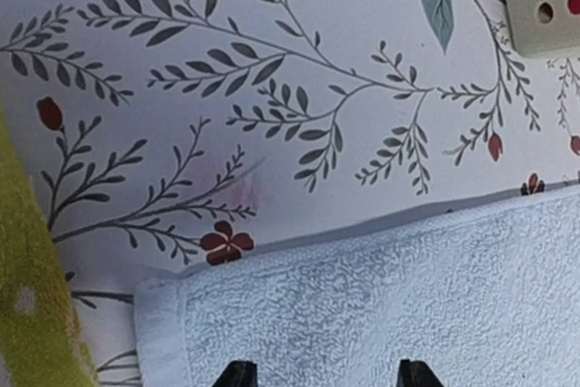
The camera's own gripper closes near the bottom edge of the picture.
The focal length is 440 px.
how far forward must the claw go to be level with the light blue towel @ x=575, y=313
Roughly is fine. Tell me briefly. About 76 mm, forward only.
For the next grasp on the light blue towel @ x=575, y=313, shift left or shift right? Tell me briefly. Should be right.
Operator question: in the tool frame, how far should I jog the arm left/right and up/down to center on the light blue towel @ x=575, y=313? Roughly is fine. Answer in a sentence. It's 127 mm to the right and 66 mm down in the gripper's frame.
